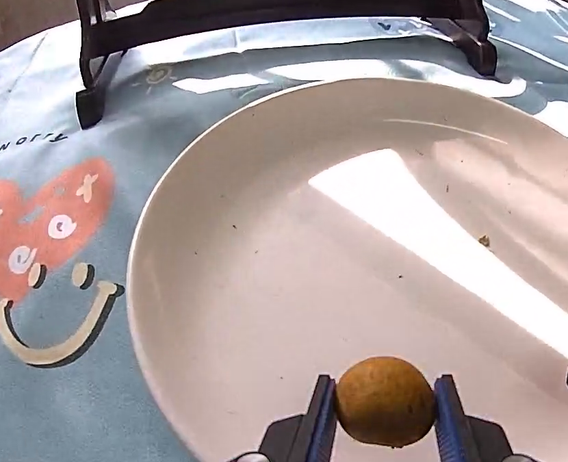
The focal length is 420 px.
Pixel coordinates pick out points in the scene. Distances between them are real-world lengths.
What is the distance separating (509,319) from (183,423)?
0.142m

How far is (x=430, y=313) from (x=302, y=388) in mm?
65

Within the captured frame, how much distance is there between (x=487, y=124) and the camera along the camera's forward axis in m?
0.239

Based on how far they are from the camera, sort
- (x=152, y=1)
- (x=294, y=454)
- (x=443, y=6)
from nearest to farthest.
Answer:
1. (x=294, y=454)
2. (x=152, y=1)
3. (x=443, y=6)

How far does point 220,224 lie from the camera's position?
0.675 feet

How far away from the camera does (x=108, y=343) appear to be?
178 millimetres

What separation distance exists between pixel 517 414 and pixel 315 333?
90 millimetres

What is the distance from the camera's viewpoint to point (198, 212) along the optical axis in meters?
0.202

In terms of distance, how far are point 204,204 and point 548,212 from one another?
0.188 meters

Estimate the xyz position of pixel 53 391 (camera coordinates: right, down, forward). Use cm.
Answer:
(-11.0, 6.7, 16.2)

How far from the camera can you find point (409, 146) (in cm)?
24.4

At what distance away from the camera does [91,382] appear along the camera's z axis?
16.6 centimetres

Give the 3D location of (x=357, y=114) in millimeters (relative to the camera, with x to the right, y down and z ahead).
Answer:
(42, -72, 248)

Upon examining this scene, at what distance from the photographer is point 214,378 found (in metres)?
0.151

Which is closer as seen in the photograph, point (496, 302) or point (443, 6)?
point (496, 302)

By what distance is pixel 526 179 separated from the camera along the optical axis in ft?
0.732

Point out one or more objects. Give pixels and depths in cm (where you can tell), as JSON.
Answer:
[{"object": "small yellow-brown fruit", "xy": [384, 411], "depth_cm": 9.8}, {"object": "white plate", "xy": [315, 201], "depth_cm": 21.8}, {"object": "blue tablecloth", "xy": [7, 379]}]

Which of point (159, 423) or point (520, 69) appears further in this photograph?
point (520, 69)
